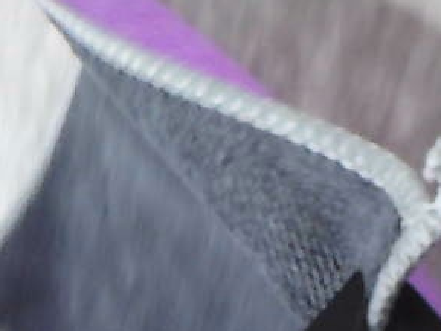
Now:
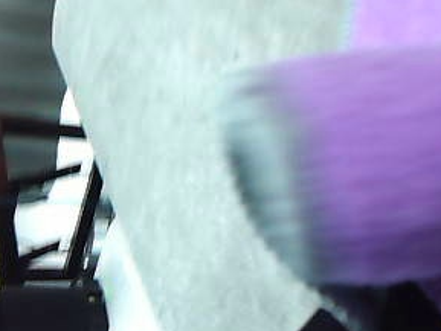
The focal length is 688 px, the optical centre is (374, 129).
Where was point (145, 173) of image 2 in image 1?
out of view
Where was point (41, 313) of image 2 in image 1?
out of view
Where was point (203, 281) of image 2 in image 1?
out of view
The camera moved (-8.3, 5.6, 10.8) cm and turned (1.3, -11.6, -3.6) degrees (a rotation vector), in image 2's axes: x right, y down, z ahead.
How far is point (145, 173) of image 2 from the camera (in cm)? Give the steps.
Match in image 1: out of view, so can't triangulate
Depth ≈ 41.2 cm
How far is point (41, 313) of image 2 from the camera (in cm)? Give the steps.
Match in image 1: out of view, so can't triangulate
Depth ≈ 43.0 cm
